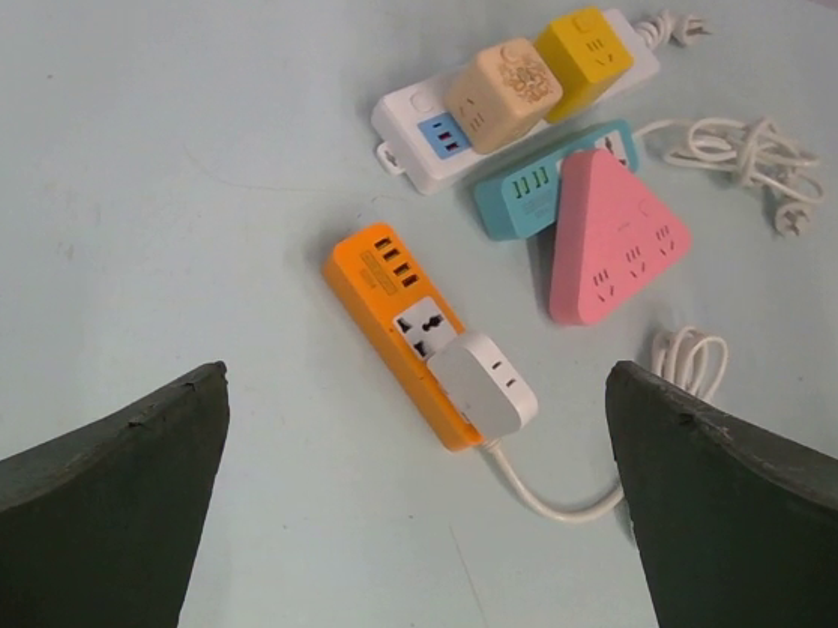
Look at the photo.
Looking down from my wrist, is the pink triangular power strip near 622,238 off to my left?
no
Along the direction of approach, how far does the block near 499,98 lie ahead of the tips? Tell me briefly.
31.4 cm ahead.
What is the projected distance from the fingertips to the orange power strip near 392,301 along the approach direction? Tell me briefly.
About 19.0 cm along the axis.
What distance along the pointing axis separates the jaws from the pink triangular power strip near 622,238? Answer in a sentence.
The pink triangular power strip near 622,238 is 27.6 cm ahead.
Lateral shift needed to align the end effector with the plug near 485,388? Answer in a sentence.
That's 3.9 cm right.
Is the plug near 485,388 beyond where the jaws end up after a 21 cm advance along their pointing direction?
no
